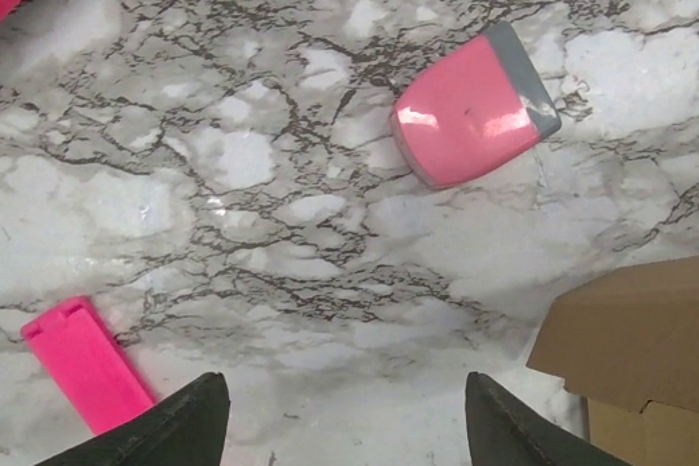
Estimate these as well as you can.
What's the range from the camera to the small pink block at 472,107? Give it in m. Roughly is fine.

0.20 metres

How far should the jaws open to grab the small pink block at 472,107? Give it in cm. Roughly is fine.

5 centimetres

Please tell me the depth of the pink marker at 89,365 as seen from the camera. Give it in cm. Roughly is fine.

21 centimetres

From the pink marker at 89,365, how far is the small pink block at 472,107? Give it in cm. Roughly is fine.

17 centimetres

